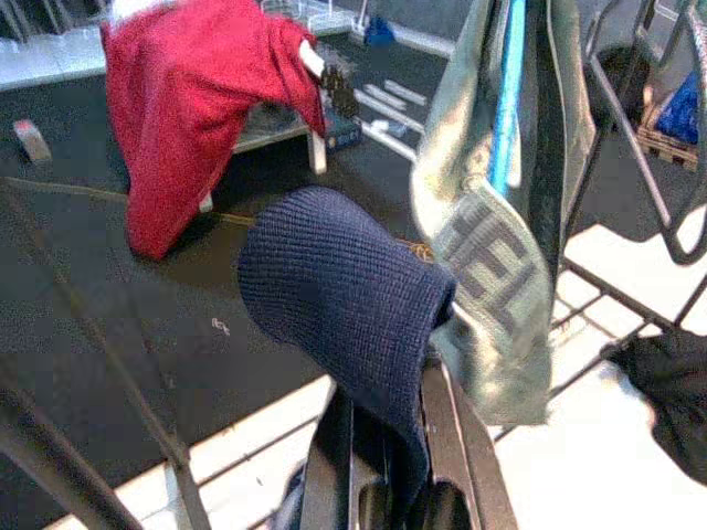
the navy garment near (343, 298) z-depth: 0.08m
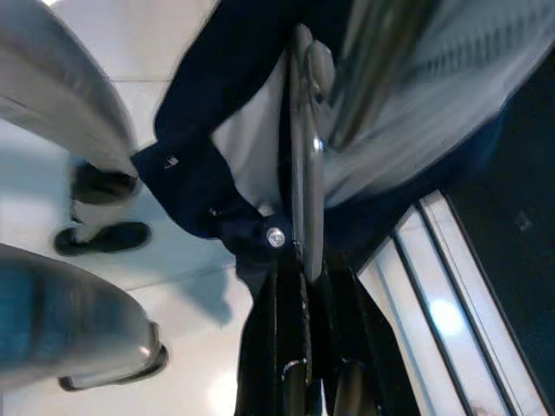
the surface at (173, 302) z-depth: 0.72m
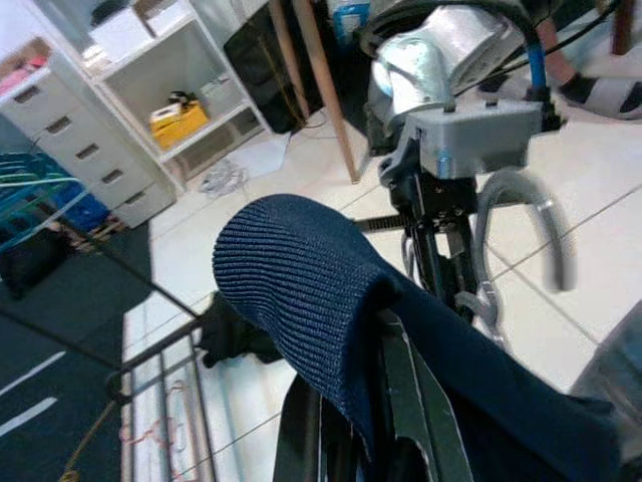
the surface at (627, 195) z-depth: 1.03m
